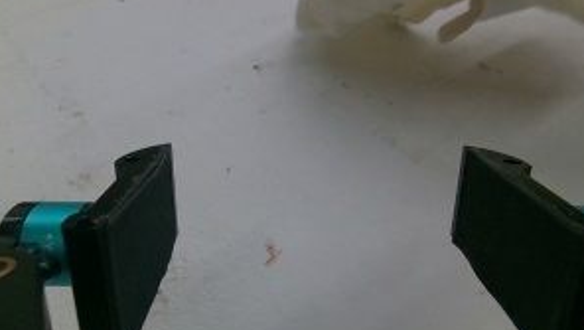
Q: If I'm looking through this camera, how far away is point (285, 317)?
A: approximately 0.172 metres
Q: Do you think point (421, 251) or point (549, 196) is closer to the camera?
A: point (549, 196)
Q: Quick one: point (4, 157) nearer the lens than point (569, 311)? Answer yes or no.
A: no
Q: Roughly how far is point (429, 242) from point (549, 196) in the actual scene?
A: approximately 0.117 metres
Q: Which lies at a shorter distance from the camera: point (429, 242) or point (135, 129)?
A: point (429, 242)
Q: Please determine how far apart point (285, 317) and point (4, 157) are.
A: approximately 0.178 metres
